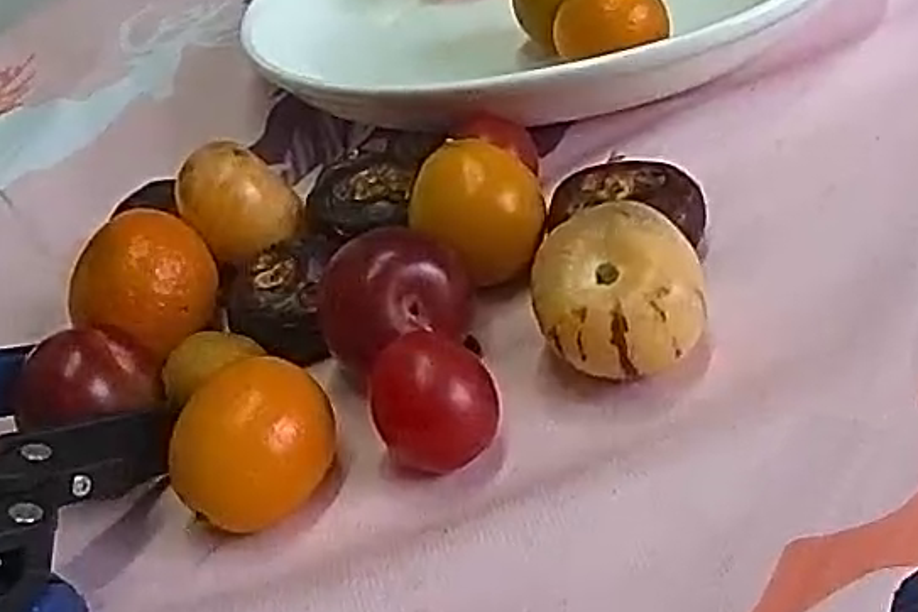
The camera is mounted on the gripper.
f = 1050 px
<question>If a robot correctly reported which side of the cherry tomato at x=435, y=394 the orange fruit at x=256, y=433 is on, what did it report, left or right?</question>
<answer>left</answer>
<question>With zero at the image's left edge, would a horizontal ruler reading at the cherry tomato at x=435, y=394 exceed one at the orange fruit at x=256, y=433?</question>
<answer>yes</answer>
